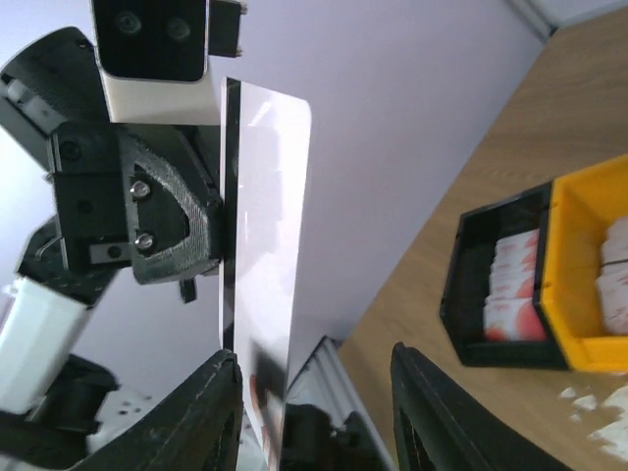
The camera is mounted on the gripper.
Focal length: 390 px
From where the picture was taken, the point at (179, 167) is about 12 cm away.
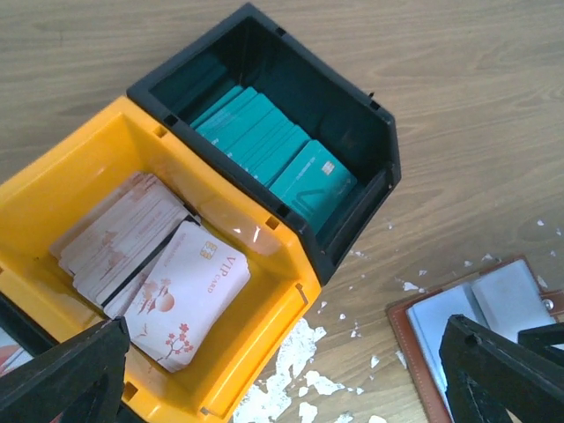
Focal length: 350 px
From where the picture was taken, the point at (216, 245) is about 26 cm away.
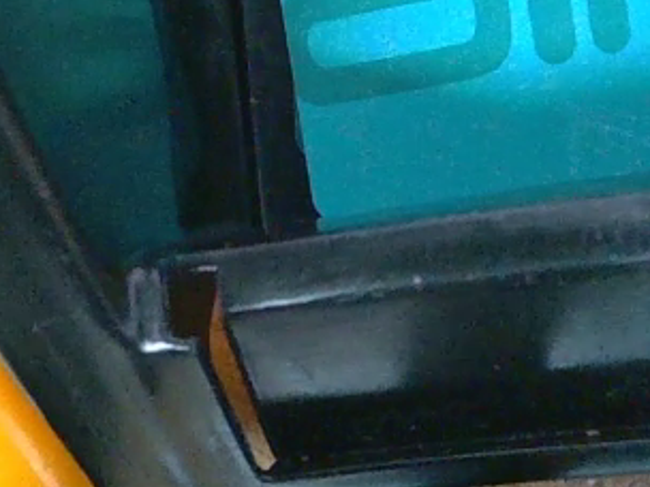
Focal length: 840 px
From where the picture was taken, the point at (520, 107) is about 9 cm away.
